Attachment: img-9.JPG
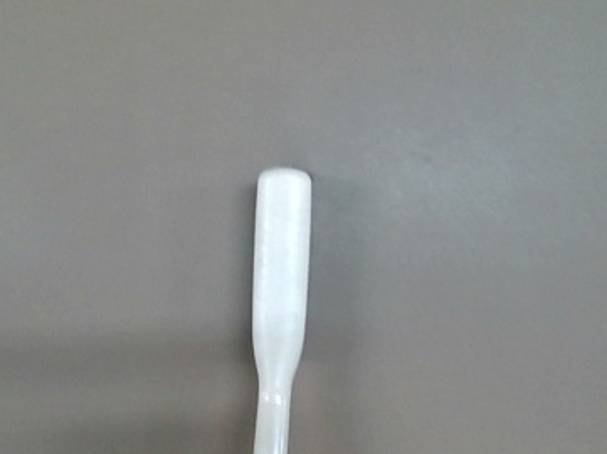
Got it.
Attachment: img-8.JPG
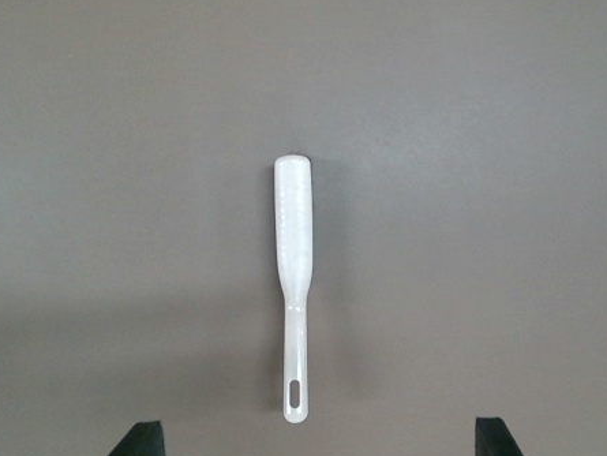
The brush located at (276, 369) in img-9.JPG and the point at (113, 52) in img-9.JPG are 275 mm apart.
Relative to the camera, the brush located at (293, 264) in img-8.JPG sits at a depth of 567 mm.
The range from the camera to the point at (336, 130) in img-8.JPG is 605 mm.
